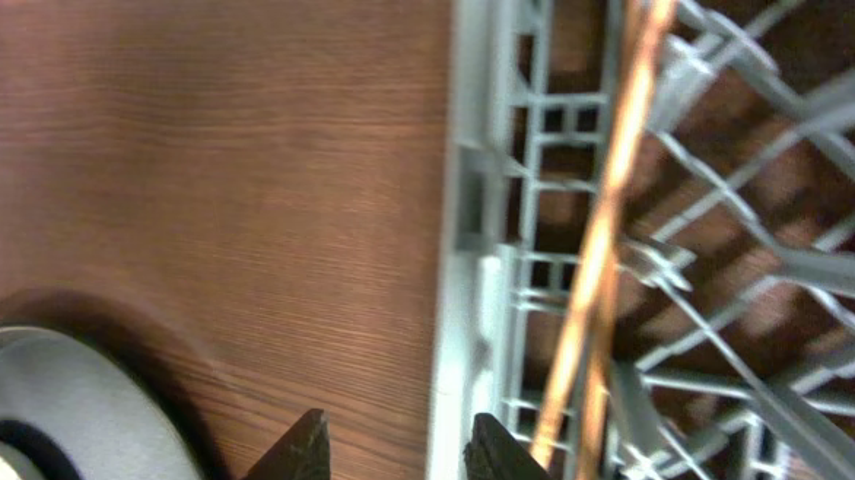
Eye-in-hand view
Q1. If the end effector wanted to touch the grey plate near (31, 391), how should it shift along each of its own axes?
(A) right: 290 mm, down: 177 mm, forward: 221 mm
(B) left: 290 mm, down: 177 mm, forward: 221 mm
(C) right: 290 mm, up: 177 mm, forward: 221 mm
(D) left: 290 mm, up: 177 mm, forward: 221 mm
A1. (B)

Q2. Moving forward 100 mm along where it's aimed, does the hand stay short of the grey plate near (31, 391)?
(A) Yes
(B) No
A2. (A)

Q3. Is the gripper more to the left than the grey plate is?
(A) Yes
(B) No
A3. (B)

